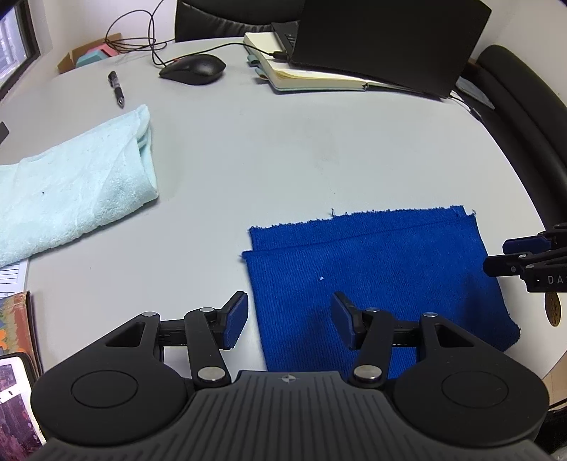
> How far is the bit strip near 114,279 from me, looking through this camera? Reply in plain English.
I can't find the bit strip in this picture.
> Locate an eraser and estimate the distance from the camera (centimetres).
I don't see an eraser.
